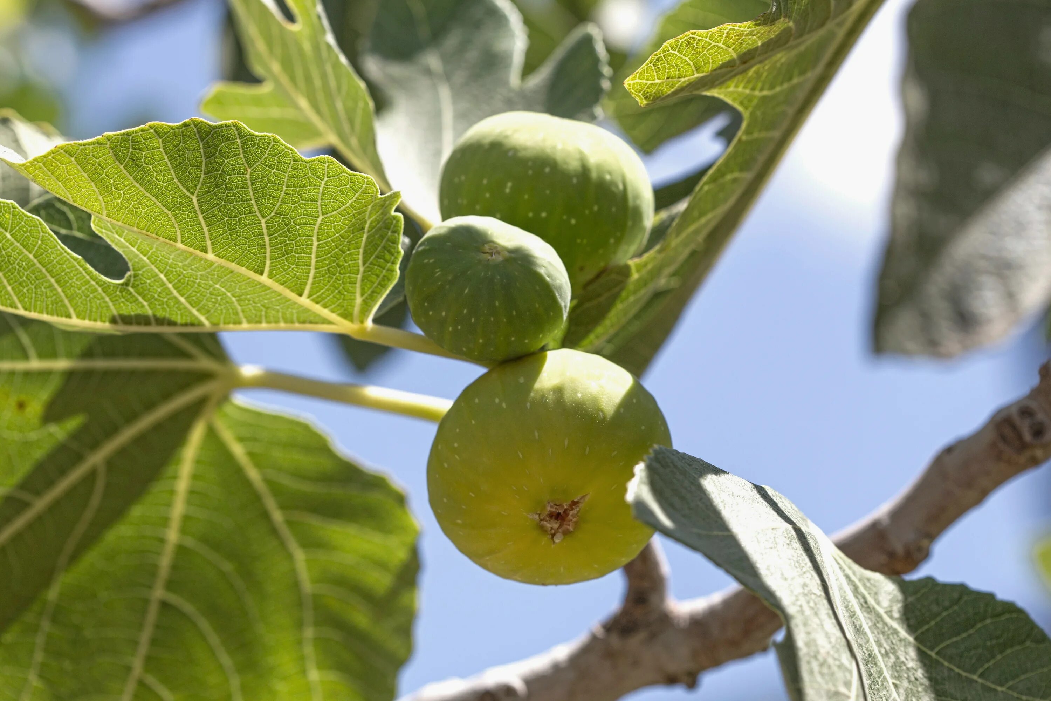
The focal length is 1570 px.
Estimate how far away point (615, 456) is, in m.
0.26
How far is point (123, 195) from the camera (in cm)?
26.9
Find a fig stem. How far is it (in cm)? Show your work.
Position in the image: (348, 392)
Opposite edges: (237, 375), (447, 409)
Apparent size = √((447 - 237)² + (409 - 375)²) = 213 px
Physical size ≈ 4.5 cm
Depth = focal length × physical size / apparent size = 1570 × 4.5 / 213 = 33.2 cm
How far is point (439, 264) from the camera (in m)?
0.27
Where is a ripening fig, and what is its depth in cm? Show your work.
Position in the image: (544, 467)
Opposite edges: (483, 565), (610, 361)
Apparent size = √((610 - 483)² + (565 - 361)²) = 240 px
Physical size ≈ 4.1 cm
Depth = focal length × physical size / apparent size = 1570 × 4.1 / 240 = 26.8 cm
